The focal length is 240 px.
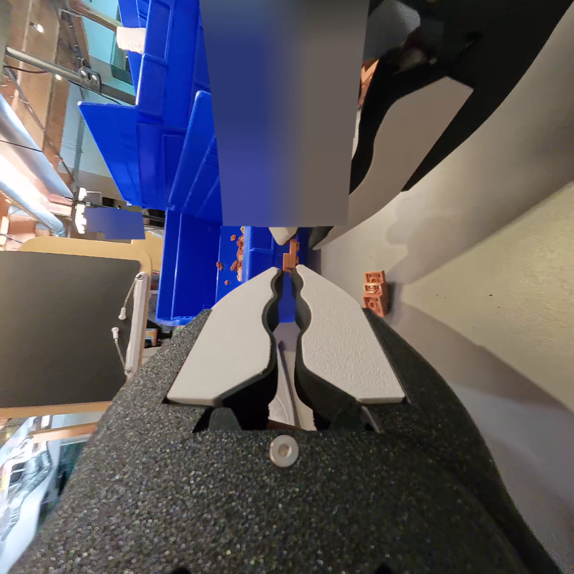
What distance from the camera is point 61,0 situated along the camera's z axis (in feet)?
14.85

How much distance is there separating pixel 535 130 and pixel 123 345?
0.62 m

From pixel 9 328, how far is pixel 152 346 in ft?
10.35

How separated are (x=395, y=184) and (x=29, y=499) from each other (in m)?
7.56

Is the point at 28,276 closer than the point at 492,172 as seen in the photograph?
No

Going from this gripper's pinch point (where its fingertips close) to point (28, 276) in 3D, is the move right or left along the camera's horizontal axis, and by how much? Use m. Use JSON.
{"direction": "left", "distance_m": 0.503}

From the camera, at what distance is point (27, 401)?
0.44 meters

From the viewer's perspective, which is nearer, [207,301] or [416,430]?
[416,430]

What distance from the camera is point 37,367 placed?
1.475 feet

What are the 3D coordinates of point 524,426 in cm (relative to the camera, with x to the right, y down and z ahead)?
(10.7, 6.3, 10.9)

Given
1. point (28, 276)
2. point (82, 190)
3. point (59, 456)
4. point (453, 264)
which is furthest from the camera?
point (59, 456)

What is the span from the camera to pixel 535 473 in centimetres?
10.5

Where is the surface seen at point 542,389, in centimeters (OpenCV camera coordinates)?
(11.2, 4.5, 10.5)

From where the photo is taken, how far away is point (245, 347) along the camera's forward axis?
7.8cm

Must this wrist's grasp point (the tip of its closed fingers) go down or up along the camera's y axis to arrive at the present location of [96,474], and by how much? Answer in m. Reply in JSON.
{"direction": "down", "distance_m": 0.048}

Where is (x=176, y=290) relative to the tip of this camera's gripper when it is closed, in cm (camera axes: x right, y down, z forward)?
(-19.9, 1.5, 29.4)

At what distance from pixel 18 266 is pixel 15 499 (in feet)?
22.72

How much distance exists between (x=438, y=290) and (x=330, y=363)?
0.11m

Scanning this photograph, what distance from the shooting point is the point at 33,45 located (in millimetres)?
4265

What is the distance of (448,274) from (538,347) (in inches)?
2.05

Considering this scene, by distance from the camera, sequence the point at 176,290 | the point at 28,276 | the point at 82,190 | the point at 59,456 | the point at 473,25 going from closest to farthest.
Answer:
the point at 473,25 → the point at 176,290 → the point at 28,276 → the point at 82,190 → the point at 59,456

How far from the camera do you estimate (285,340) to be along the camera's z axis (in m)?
0.29

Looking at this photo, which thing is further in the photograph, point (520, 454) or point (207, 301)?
point (207, 301)

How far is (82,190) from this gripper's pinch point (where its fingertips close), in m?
1.77

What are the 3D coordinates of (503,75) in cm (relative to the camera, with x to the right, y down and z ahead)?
(7.1, -7.0, 8.0)

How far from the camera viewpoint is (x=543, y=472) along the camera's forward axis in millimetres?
103

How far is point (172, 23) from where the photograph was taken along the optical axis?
28.0cm
